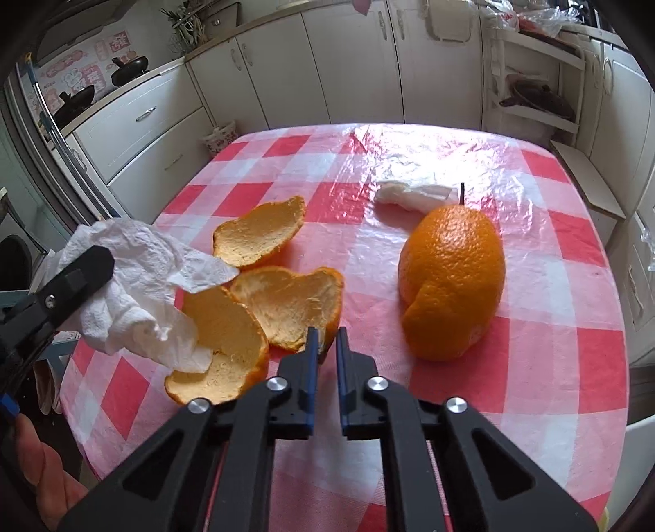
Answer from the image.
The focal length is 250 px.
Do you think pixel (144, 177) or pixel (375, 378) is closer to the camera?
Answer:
Pixel (375, 378).
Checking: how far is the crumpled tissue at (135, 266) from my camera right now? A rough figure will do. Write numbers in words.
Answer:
Ten centimetres.
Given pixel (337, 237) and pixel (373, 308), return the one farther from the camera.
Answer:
Pixel (337, 237).
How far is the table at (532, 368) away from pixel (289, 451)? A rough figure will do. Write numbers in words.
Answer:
Fourteen centimetres.
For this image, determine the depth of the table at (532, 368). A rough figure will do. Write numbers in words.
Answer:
Ten centimetres.
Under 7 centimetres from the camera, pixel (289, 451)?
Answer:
No.
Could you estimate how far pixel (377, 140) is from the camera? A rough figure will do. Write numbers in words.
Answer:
Twenty-seven centimetres.
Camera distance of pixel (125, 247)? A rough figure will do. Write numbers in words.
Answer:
Nine centimetres.
